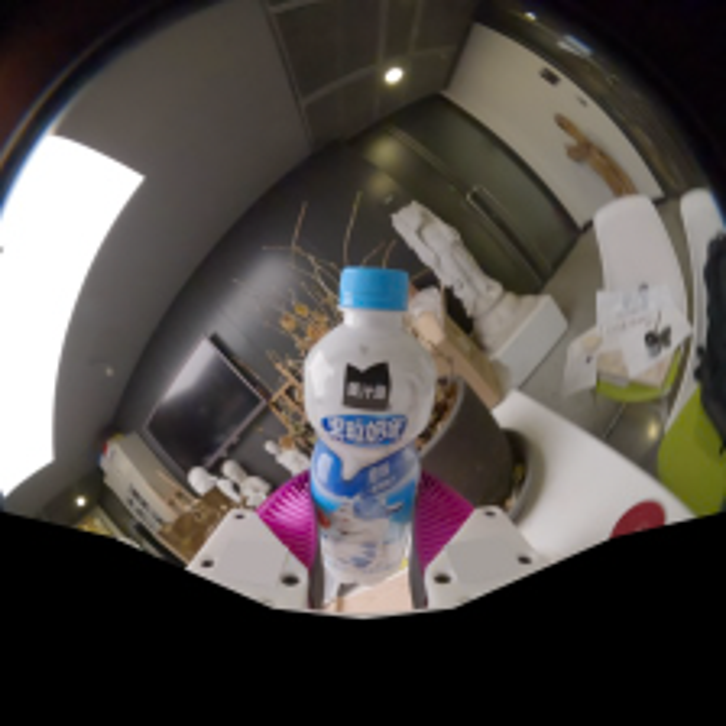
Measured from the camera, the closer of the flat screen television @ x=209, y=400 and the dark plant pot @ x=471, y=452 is the dark plant pot.
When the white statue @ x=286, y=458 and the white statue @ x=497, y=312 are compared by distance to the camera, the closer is the white statue @ x=497, y=312.
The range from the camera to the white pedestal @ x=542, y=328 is 1803 mm.
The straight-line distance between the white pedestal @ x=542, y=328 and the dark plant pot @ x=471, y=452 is 1910 mm.
